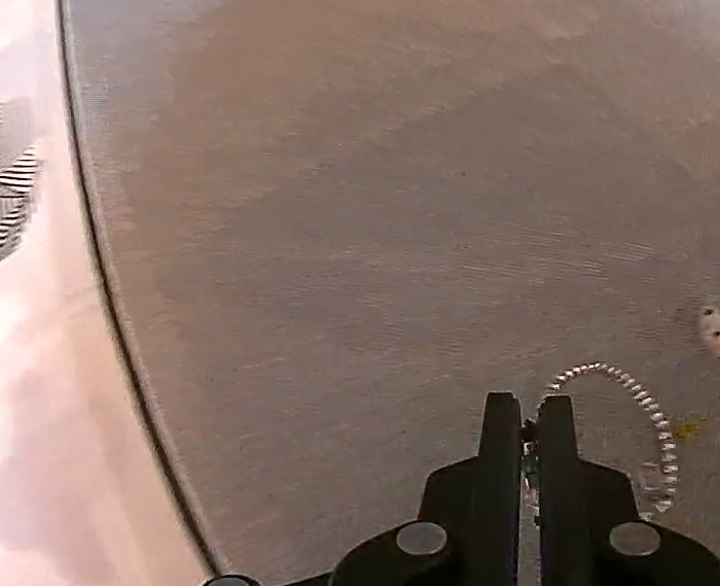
- I want the one farther from the camera, the surface at (x=358, y=353) or the surface at (x=86, y=68).
- The farther one is the surface at (x=86, y=68).
- Tell me if the surface at (x=304, y=432) is nearer to the camera than 10 in. Write 1 for yes and 0 for no.
- 1
- Say the depth of the surface at (x=18, y=190). Give it in inches.
- About 10.3 in.
- Along the viewing direction, how far away is the surface at (x=207, y=317)? Give it in inches.
- Maybe 8.2 in.
